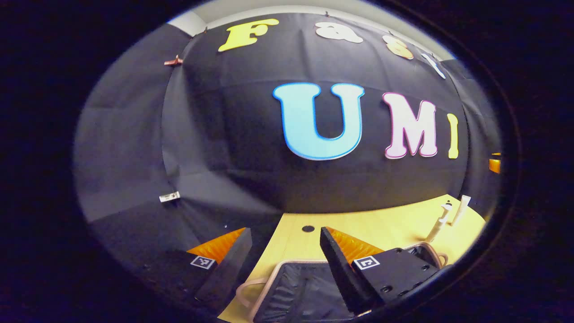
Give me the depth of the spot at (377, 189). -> 54.8 centimetres.
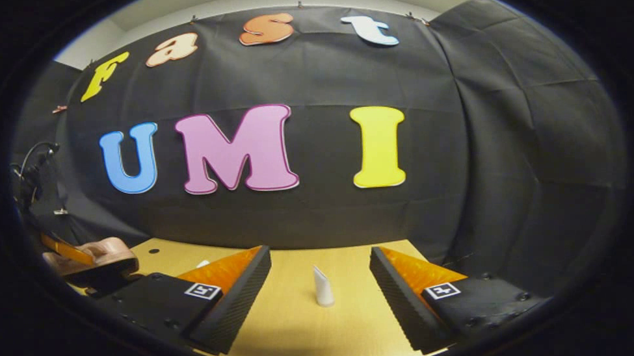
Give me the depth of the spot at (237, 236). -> 61.7 centimetres.
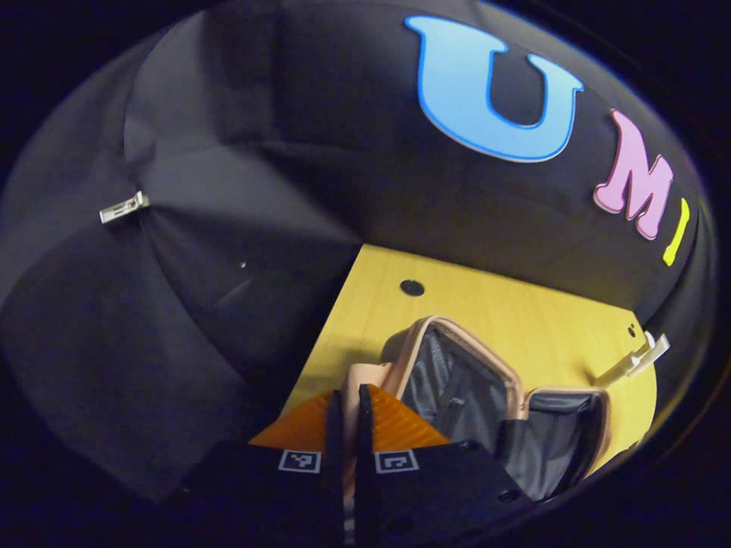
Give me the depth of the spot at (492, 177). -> 37.0 centimetres.
